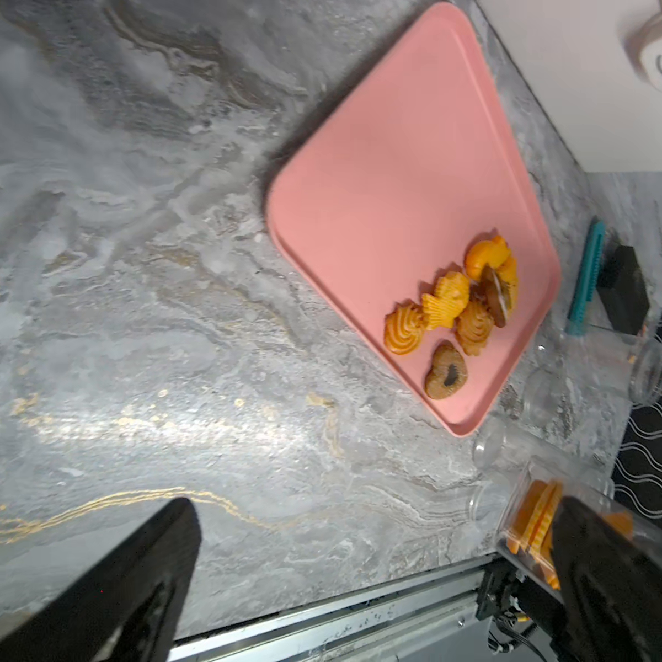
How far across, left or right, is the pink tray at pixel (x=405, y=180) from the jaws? Right by 2.2 centimeters.
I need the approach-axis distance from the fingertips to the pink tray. About 23.1 centimeters.
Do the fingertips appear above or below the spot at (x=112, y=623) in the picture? Above.
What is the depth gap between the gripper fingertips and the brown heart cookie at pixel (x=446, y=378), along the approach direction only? About 21.7 centimeters.
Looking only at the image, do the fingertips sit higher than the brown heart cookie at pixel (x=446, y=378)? No.
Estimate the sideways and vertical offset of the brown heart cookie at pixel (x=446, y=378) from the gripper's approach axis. Right by 6.3 centimeters / down by 11.5 centimeters.
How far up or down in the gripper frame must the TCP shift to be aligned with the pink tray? Up by 4.5 centimeters.
